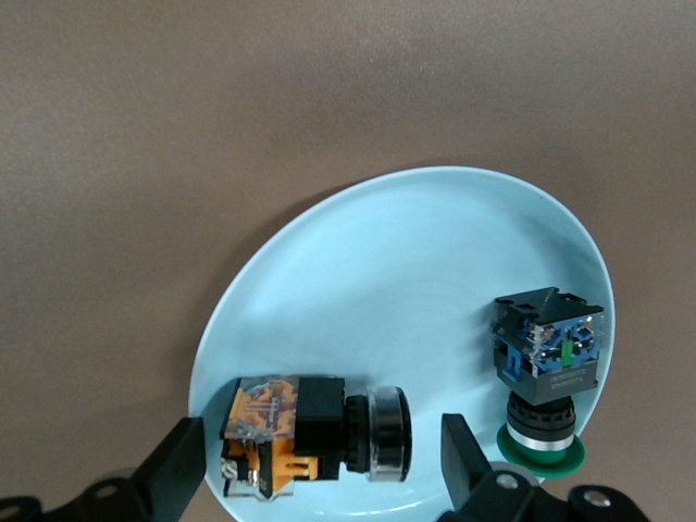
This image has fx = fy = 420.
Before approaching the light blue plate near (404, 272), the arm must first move three centimetres right and six centimetres up.
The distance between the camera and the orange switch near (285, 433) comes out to fourteen centimetres.
